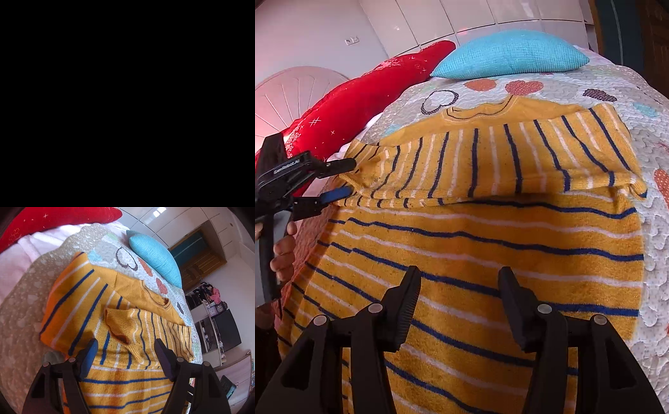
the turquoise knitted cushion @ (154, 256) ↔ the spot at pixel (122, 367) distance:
18.6 inches
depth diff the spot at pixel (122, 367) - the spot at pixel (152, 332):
-2.8 inches
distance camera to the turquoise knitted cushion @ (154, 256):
15.9 inches
